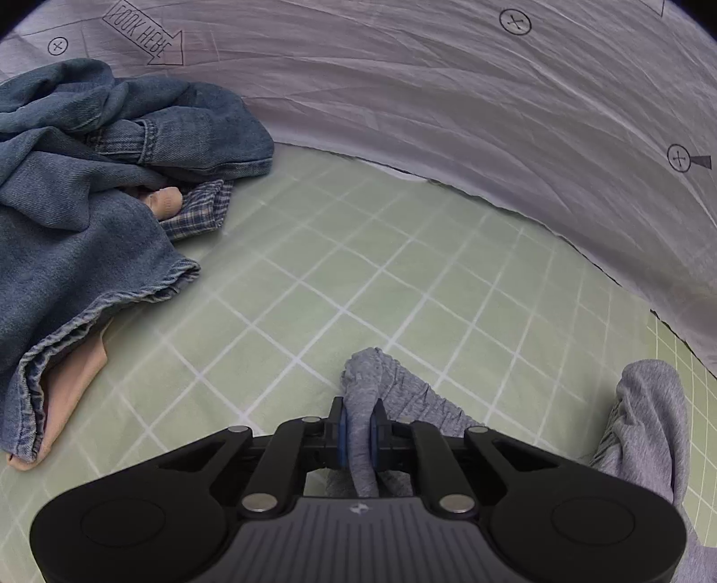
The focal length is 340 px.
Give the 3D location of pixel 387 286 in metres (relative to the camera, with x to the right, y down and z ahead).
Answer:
(0.020, -0.027, 0.232)

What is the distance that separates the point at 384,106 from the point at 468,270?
7.35 inches

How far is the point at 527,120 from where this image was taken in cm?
23.3

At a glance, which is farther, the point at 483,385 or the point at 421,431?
the point at 483,385

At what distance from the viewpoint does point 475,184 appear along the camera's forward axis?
0.994 feet

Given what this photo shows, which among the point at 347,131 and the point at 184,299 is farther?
the point at 347,131

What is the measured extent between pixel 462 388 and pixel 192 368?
0.165 m

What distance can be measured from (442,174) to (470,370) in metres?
0.210

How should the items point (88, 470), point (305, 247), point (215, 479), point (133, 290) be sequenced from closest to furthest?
point (215, 479), point (88, 470), point (133, 290), point (305, 247)

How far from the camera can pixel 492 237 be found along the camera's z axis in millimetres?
278

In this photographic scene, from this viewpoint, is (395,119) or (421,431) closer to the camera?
(421,431)

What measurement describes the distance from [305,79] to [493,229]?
0.247 m

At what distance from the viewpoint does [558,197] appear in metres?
0.267

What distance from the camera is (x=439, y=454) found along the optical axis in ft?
0.262

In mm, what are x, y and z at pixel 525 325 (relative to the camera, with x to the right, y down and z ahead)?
(125, 0, 229)

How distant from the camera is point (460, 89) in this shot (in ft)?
0.789

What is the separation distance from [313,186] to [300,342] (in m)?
0.162

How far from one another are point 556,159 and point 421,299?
19.6cm

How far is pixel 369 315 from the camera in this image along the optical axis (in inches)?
8.57

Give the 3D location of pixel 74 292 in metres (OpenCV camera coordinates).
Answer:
(-0.185, -0.022, 0.159)

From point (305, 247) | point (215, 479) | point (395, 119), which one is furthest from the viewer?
point (395, 119)

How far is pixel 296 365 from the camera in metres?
0.193

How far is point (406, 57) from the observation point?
236mm
